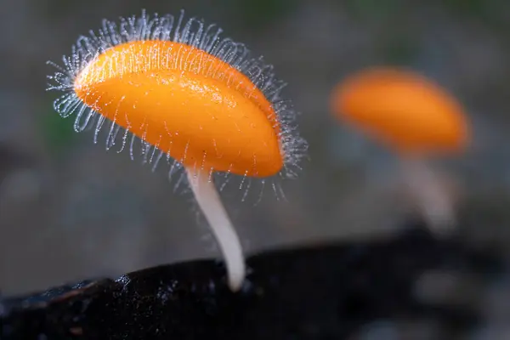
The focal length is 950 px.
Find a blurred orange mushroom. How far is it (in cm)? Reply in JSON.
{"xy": [407, 127], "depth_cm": 11.3}
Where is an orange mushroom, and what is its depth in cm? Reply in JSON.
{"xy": [184, 105], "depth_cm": 6.5}
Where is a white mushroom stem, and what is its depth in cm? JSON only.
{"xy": [219, 225], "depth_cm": 7.7}
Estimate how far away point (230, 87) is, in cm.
6.8
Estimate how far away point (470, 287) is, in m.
0.121
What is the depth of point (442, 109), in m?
0.113
